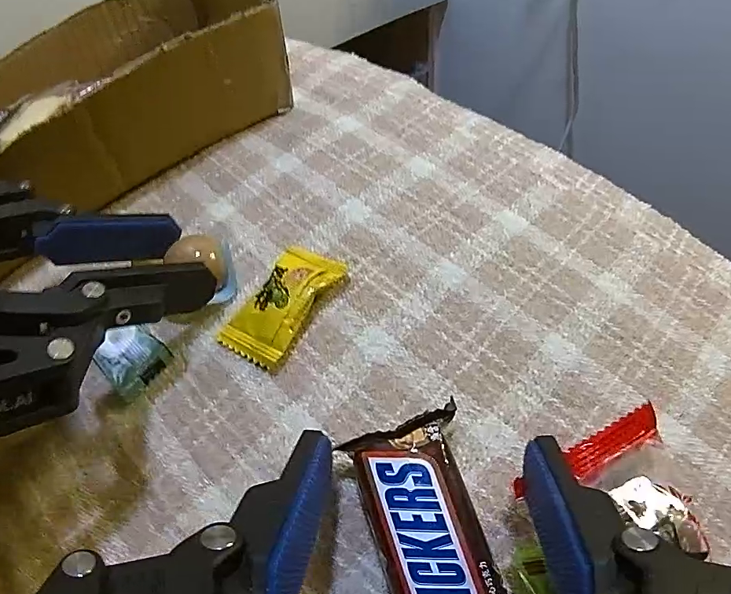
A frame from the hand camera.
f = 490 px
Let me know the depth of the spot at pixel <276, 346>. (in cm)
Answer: Roughly 16.0 cm from the viewpoint.
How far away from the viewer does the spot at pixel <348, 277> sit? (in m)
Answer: The depth is 0.179 m.
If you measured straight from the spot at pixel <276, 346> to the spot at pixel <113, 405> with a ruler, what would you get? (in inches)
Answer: Close to 2.6 in.
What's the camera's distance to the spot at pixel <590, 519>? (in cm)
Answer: 7.6 cm, roughly.
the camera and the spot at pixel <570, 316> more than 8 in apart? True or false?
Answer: False.
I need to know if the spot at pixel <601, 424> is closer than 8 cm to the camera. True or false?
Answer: False.
